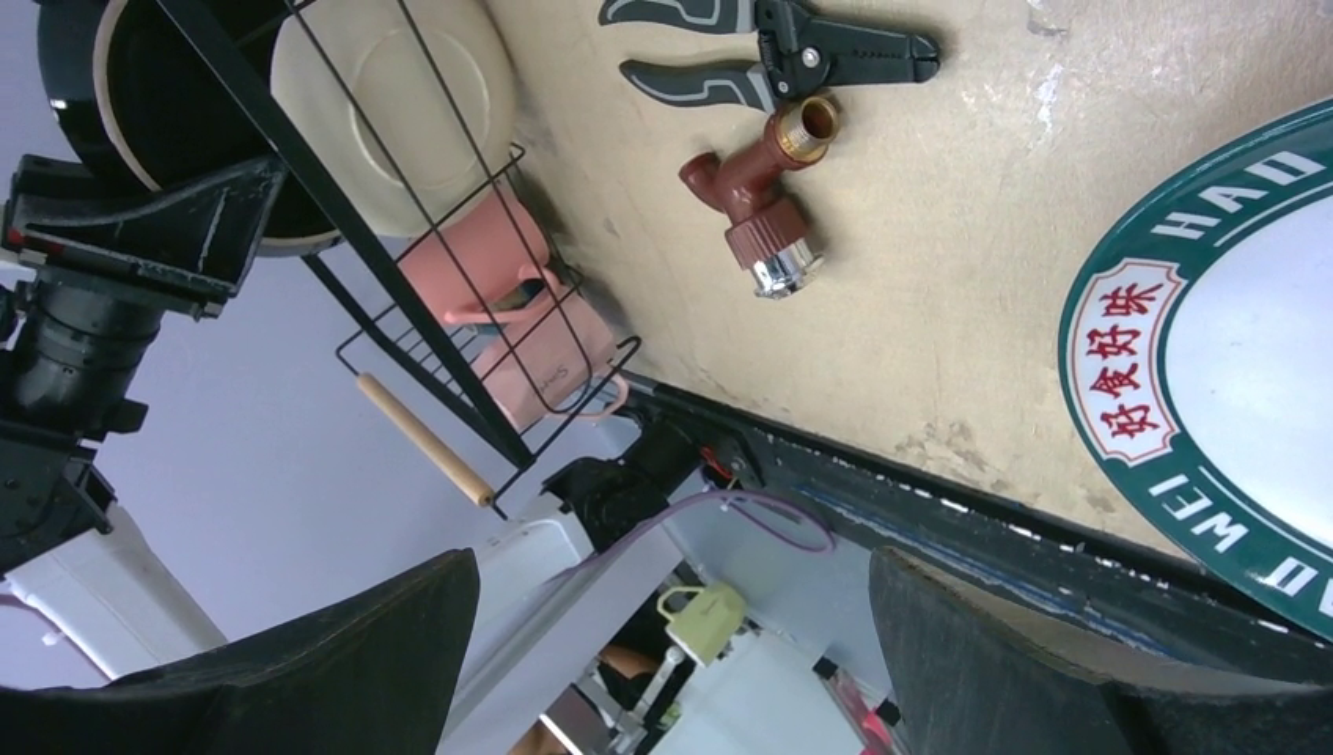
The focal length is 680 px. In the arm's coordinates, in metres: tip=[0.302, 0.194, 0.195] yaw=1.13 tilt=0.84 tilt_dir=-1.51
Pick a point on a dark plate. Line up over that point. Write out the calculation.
Dark plate: pixel (154, 125)
Going straight down, the gripper lands at: (1091, 116)
Error right in the image: about -0.369 m
Error up in the image: about -0.109 m
Image right, in the arm's axes = (cos(yaw), sin(yaw)) = (cos(1.13), sin(1.13)) = (0.427, 0.904)
Image up, in the arm's axes = (-sin(yaw), cos(yaw)) = (-0.904, 0.427)
Move = error right * image right + error up * image up = -0.369 * (0.427, 0.904) + (-0.109) * (-0.904, 0.427) = (-0.059, -0.380) m
New position = tip + move = (0.302, 0.194) + (-0.059, -0.380) = (0.243, -0.186) m
Length of the move = sqrt((-0.059)^2 + (-0.380)^2) = 0.385 m
Lined up before the move (within 0.02 m)? 0.385 >= 0.02, so no
